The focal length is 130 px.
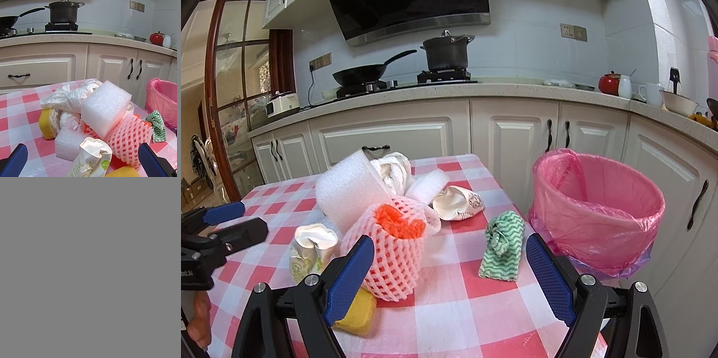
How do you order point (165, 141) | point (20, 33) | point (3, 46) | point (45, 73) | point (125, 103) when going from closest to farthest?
point (125, 103) < point (165, 141) < point (3, 46) < point (45, 73) < point (20, 33)

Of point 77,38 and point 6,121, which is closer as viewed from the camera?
point 6,121

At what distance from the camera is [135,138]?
0.611ft

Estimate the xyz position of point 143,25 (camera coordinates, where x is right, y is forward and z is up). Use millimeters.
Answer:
(590, 1235, 698)

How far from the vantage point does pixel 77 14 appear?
1086mm

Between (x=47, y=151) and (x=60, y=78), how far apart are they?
51.6cm

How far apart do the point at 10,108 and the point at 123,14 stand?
4.193ft

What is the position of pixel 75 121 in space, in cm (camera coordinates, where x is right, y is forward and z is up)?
(-3.0, 29.5, -7.3)

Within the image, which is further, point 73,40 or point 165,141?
point 73,40

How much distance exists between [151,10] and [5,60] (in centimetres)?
143.5

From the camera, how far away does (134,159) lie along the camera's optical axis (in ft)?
0.590

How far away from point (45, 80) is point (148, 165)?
2.253ft

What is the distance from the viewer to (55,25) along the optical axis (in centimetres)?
77.8

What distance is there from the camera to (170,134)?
311 millimetres

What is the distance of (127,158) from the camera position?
7.11 inches

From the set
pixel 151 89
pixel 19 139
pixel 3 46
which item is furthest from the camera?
pixel 3 46

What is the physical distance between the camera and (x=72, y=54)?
673mm

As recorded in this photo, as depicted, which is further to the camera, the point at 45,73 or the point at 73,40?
the point at 45,73

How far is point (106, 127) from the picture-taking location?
0.605ft

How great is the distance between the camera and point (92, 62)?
0.715 m

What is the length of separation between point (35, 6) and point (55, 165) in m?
1.226

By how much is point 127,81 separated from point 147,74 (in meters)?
0.150

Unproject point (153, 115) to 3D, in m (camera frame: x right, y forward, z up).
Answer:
(0.171, 0.314, -0.065)
